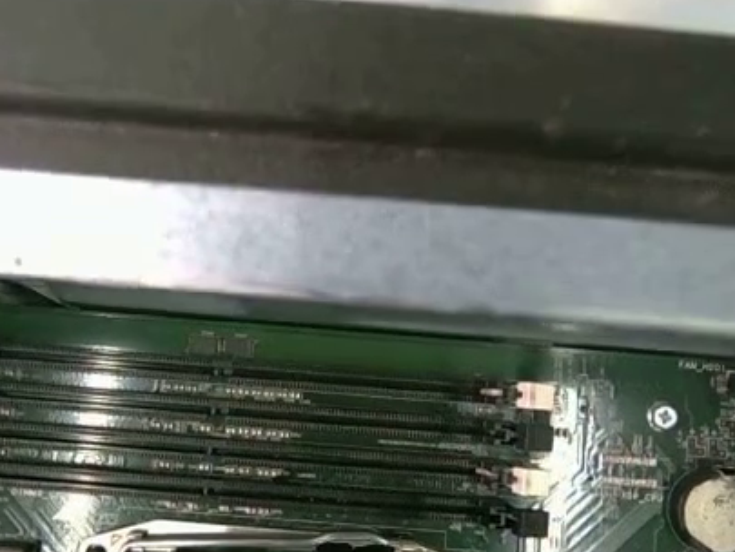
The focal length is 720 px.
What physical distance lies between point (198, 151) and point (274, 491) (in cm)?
15.3

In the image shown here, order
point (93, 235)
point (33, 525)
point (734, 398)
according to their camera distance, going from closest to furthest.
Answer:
1. point (93, 235)
2. point (33, 525)
3. point (734, 398)

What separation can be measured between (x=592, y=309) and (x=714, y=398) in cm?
17.7

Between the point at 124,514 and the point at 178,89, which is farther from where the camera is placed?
the point at 124,514

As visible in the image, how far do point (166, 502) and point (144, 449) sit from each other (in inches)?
0.58

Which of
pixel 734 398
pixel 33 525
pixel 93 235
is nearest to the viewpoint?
pixel 93 235

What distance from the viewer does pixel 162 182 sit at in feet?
0.142

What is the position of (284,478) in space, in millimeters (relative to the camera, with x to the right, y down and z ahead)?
(-22, 52, 184)

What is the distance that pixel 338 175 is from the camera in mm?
44

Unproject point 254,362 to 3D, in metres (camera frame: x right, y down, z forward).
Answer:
(-0.030, 0.023, 0.187)

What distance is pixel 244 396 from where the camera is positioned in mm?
186

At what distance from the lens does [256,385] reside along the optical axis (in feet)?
0.611

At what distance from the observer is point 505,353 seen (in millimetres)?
195

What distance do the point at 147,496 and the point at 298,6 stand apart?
0.163 m

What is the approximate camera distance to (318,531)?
0.597ft

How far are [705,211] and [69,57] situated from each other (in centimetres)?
4.0

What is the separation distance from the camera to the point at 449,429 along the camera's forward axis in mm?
189

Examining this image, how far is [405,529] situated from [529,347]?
0.058 metres

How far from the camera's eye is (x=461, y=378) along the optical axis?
19.2 centimetres

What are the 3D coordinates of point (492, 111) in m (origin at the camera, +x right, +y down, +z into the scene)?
(0.008, -0.010, 0.045)

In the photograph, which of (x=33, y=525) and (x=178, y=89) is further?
(x=33, y=525)

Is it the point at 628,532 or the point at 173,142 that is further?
the point at 628,532

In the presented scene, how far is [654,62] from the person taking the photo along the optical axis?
46mm
